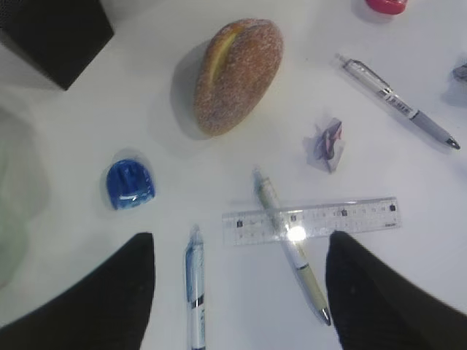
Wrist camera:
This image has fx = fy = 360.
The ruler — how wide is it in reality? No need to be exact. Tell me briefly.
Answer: Around 28 mm, I'd say.
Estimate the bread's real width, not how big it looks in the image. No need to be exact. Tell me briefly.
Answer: Close to 56 mm.
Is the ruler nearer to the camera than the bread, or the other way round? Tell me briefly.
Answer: Should be the bread.
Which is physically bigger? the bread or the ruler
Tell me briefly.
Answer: Going with the ruler.
